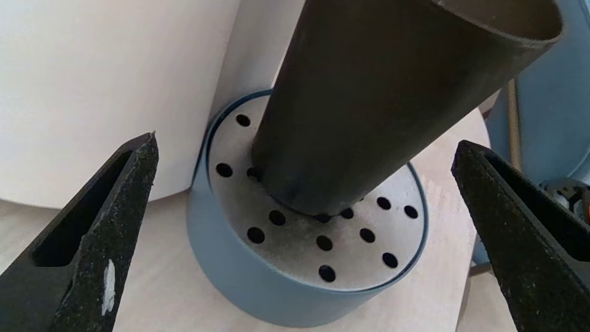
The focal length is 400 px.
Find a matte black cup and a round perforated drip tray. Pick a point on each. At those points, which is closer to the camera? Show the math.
Matte black cup: pixel (386, 72), depth ≈ 11.3 cm
Round perforated drip tray: pixel (270, 287), depth ≈ 17.3 cm
Comparison: 11.3 < 17.3
Closer: matte black cup
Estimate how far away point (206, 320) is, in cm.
19.4
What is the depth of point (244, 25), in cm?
15.2
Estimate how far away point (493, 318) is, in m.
1.259
